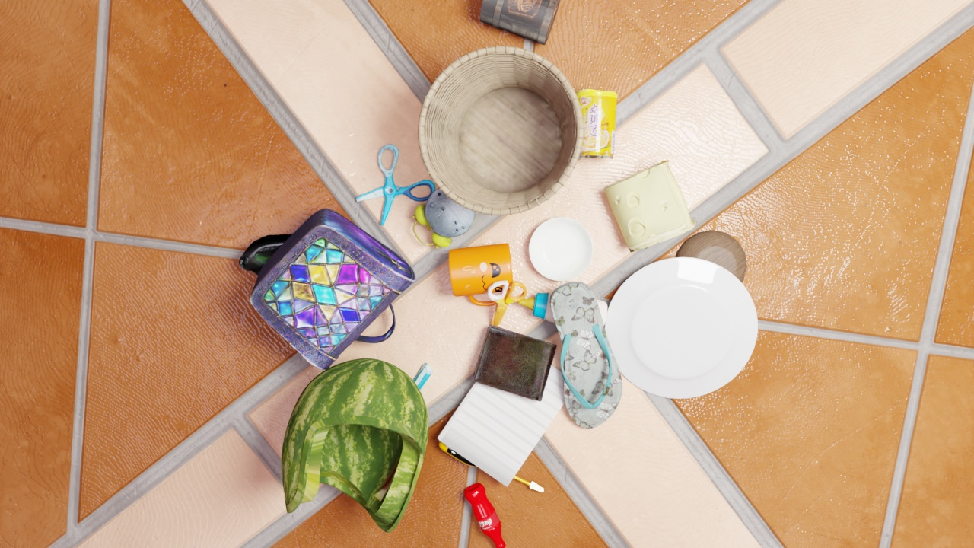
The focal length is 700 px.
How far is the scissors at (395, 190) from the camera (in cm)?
115.7
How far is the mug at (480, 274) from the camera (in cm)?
114.0
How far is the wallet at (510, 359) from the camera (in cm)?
115.4
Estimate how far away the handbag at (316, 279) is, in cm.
111.8
